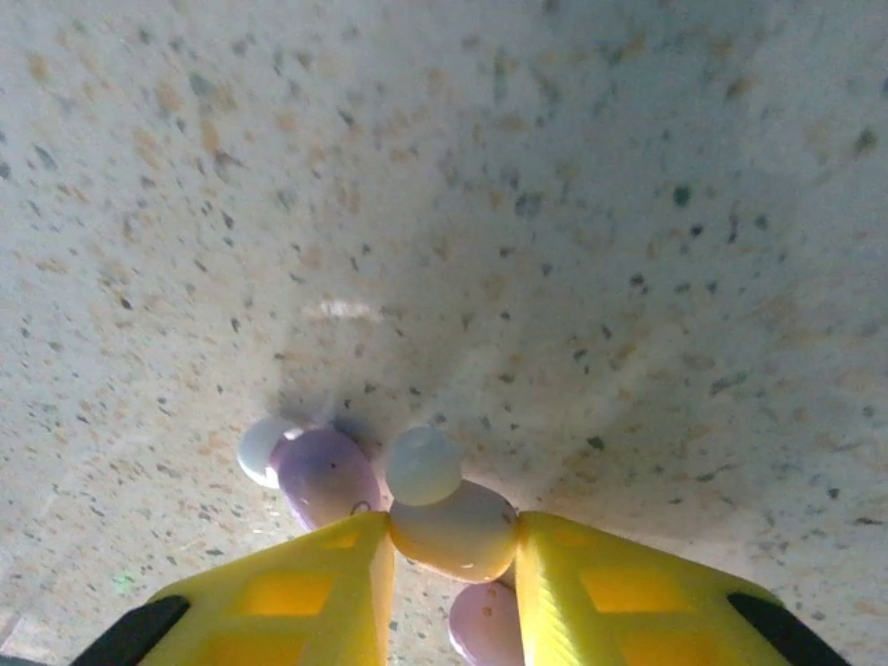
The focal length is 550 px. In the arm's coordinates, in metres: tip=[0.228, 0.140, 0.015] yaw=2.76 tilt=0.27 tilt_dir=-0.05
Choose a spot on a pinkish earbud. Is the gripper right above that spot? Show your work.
Pinkish earbud: pixel (451, 525)
Spot straight below the gripper: (454, 540)
Offset right in the image ~ 0.001 m
Offset up in the image ~ 0.009 m
Image right, in the arm's axes = (cos(yaw), sin(yaw)) = (cos(2.76), sin(2.76)) = (-0.928, 0.372)
Image up, in the arm's axes = (-sin(yaw), cos(yaw)) = (-0.372, -0.928)
Move = offset right * image right + offset up * image up = 0.001 * (-0.928, 0.372) + 0.009 * (-0.372, -0.928) = (-0.004, -0.008) m
Goal = tip + move = (0.228, 0.140) + (-0.004, -0.008) = (0.224, 0.132) m
Distance to move = sqrt((-0.004)**2 + (-0.008)**2) = 0.009 m
Lined up (within 0.02 m)? 0.009 < 0.02, so yes
